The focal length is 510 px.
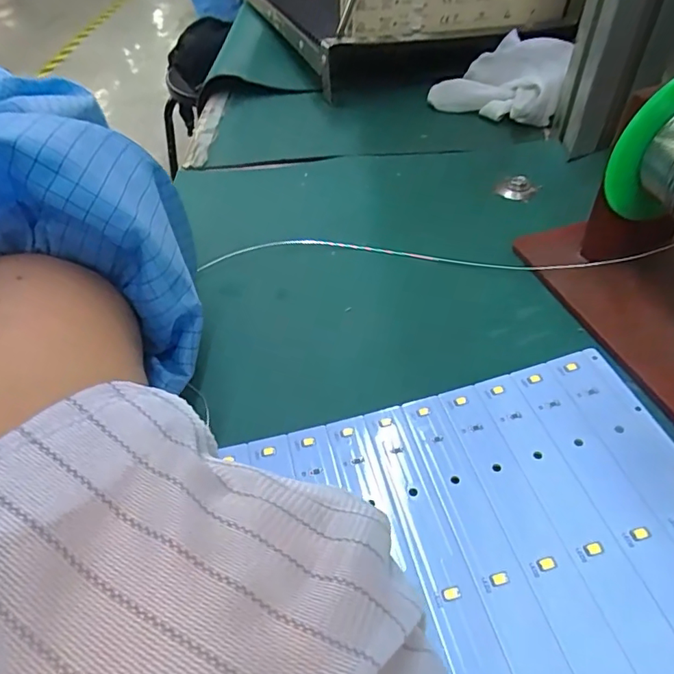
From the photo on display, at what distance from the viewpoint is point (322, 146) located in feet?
1.180

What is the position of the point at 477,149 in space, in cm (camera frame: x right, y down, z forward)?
(9.7, -12.9, 35.0)

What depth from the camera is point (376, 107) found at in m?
0.404

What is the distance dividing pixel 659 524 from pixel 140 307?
174 mm

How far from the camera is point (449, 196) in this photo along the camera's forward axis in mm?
328

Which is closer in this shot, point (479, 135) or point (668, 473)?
point (668, 473)

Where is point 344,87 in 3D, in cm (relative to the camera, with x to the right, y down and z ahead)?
(0.6, -20.3, 41.4)

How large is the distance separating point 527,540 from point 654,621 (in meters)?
0.037

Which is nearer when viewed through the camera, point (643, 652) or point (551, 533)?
point (643, 652)

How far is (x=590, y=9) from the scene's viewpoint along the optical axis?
316 millimetres

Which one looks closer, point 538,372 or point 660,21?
point 538,372

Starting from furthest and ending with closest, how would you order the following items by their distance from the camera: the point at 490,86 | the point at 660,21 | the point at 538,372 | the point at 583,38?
the point at 490,86, the point at 583,38, the point at 660,21, the point at 538,372

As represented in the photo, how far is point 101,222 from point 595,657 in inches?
7.14

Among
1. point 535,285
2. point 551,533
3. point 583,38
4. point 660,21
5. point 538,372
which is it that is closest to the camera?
point 551,533

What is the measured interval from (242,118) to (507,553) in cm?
36.8

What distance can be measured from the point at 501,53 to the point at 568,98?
64 millimetres

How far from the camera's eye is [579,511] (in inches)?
6.36

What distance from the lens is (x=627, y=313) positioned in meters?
0.230

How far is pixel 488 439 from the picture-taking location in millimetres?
185

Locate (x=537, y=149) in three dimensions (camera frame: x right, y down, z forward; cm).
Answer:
(13.4, -12.6, 34.1)

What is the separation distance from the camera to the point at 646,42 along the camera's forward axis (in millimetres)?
296

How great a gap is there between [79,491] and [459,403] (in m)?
0.141

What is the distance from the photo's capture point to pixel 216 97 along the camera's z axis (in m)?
0.427
